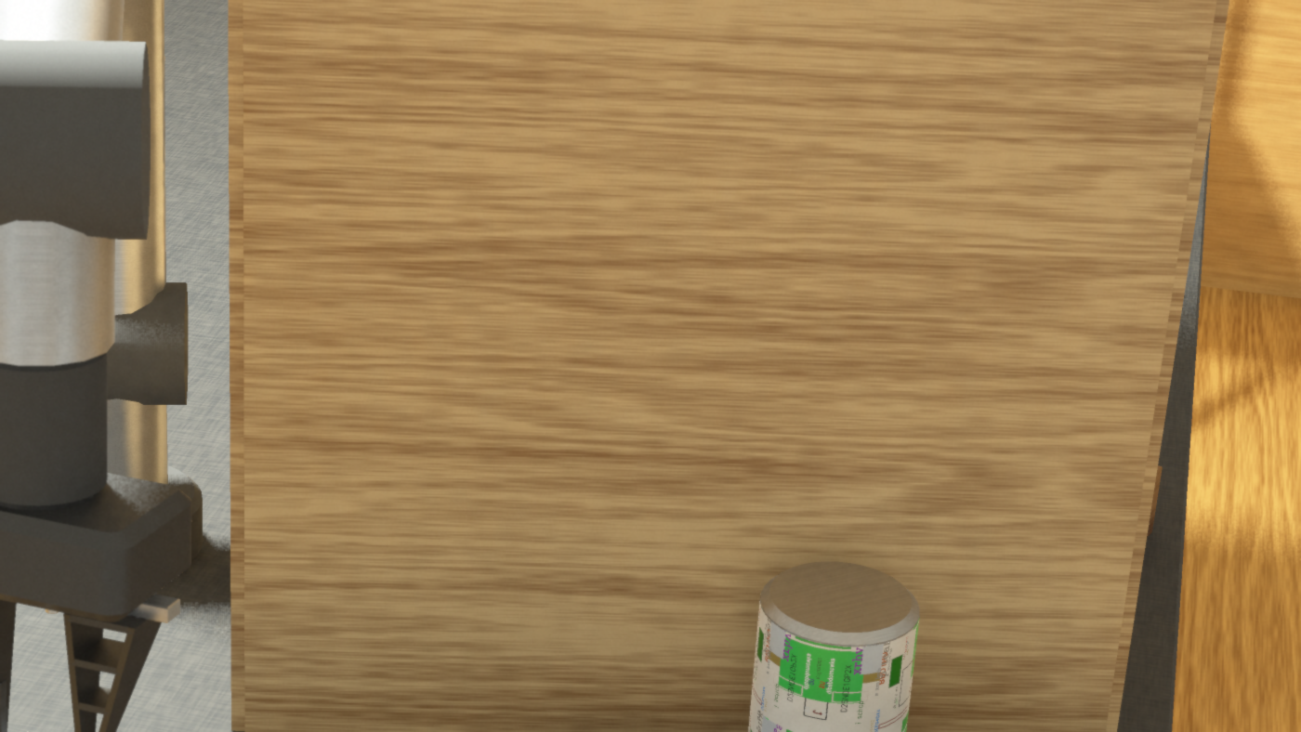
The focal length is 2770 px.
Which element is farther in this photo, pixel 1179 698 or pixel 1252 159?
pixel 1252 159

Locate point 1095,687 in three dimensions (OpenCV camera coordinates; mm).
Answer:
(219, 158, 1361)

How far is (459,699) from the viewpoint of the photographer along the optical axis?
4.401 ft

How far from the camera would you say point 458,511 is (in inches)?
51.09

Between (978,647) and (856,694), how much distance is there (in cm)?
11.1

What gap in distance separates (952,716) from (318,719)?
311 millimetres

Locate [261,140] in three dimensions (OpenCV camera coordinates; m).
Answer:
(-0.171, -0.099, 1.214)

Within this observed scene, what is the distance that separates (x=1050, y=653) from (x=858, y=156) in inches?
11.06

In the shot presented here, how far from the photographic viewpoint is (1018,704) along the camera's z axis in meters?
1.362

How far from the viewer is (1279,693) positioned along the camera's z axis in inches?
112.21

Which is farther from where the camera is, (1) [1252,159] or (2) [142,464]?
(1) [1252,159]

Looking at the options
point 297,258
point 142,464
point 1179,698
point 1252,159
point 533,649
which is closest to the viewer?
point 297,258

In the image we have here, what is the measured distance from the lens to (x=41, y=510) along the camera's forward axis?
93.2 cm

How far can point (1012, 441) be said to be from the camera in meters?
1.300

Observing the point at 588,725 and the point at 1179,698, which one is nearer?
the point at 588,725

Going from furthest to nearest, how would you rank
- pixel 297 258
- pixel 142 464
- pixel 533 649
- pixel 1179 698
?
pixel 1179 698 → pixel 142 464 → pixel 533 649 → pixel 297 258

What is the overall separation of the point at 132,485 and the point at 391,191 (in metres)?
0.301

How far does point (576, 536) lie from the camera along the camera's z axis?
4.288 feet

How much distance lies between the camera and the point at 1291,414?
11.371 ft

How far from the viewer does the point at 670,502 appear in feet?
4.273

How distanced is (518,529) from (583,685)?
0.092 meters

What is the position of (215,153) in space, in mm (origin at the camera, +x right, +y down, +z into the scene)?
(-322, -157, 2047)

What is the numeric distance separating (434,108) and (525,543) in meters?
0.222
